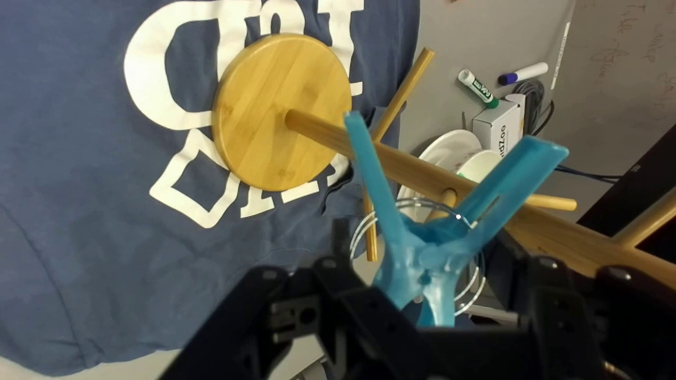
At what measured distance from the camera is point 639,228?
0.640ft

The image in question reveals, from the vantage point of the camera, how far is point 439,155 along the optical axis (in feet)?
1.971

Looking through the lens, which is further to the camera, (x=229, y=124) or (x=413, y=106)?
(x=413, y=106)

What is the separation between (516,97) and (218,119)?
54.4 cm

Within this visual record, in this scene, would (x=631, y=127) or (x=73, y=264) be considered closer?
(x=73, y=264)

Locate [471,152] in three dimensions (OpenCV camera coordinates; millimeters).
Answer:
(195, -56, 573)

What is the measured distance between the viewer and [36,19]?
0.254 meters

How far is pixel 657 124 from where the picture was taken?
1072mm

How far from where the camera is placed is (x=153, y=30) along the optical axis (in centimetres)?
29.6

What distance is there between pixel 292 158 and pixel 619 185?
2.200 feet

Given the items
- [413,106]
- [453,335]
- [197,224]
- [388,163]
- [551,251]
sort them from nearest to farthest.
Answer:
[453,335]
[551,251]
[388,163]
[197,224]
[413,106]

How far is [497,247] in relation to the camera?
0.144 m

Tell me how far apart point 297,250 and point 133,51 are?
293mm

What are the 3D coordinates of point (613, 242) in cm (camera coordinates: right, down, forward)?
(14.0, 2.6, 19.7)

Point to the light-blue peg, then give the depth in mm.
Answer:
(422, 253), 158 mm

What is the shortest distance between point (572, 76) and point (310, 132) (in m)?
1.160

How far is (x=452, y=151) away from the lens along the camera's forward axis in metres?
0.614

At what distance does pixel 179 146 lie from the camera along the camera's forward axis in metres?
0.345
